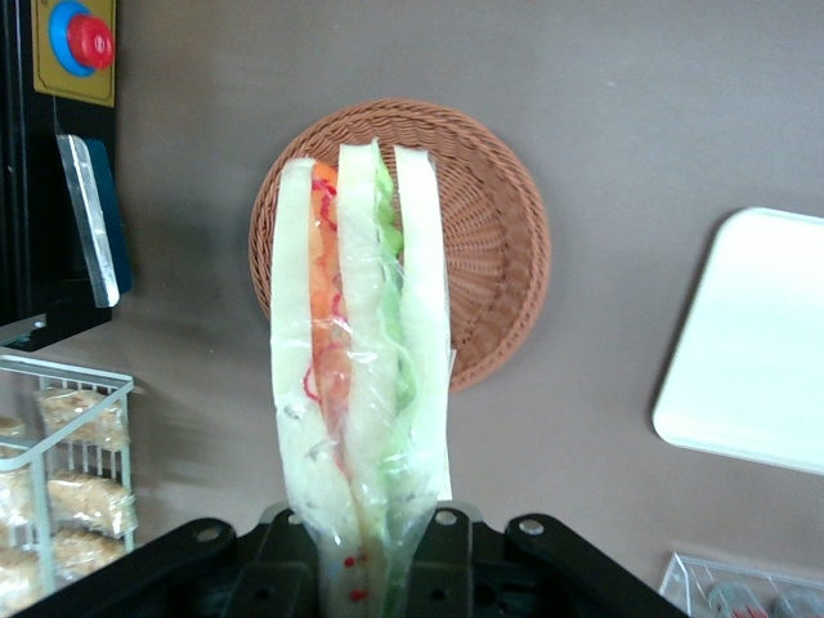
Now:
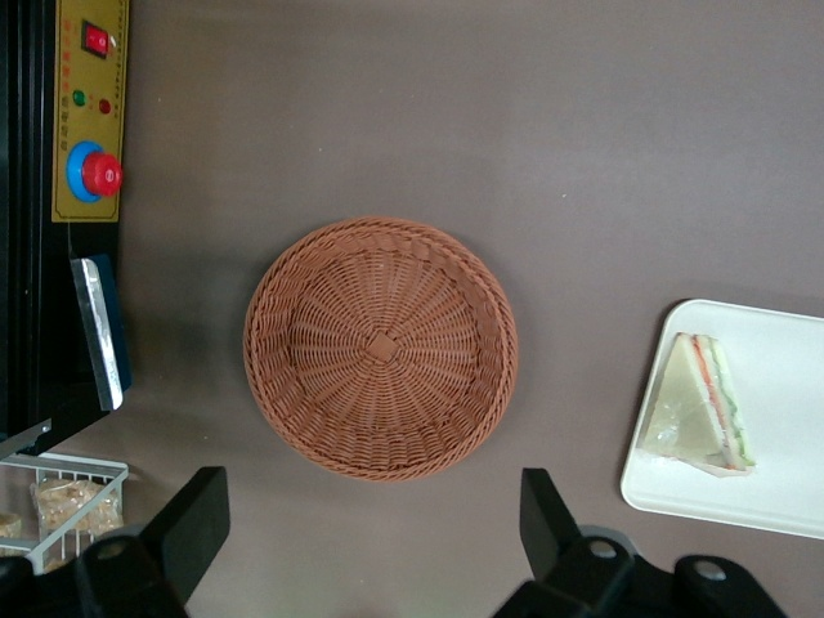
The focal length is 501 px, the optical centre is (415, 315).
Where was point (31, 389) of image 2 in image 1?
[20, 277]
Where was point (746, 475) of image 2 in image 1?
[792, 410]
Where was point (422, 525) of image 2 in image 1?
hidden
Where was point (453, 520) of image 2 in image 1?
[470, 447]
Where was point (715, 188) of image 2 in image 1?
[792, 74]
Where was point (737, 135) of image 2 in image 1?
out of view
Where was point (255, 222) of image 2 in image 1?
[263, 111]
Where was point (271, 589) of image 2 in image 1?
hidden
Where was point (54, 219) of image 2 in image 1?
[37, 87]
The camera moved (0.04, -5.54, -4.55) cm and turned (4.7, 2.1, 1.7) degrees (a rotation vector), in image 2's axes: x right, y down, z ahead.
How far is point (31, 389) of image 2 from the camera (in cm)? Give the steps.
Same point in image 1: (20, 277)
Lens distortion: small
With the camera's turn undone = (20, 277) rotated by (-4.7, -2.1, -1.7) degrees = (-10, 330)
Disparity in y = 330 − 389 = -59 px
Pixels from centre = 330 − 315 = 15 px
Depth = (focal length × move down − pixels from centre × move ahead) / disparity = (501 × (-5.54) − 15 × (-4.55)) / (-59) = (-2775.54 − (-68.25)) / (-59) = -2707.29 / (-59) = 45.9 cm
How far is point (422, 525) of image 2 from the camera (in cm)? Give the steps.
Same point in image 1: hidden, so can't triangulate
Estimated depth ≈ 64.0 cm
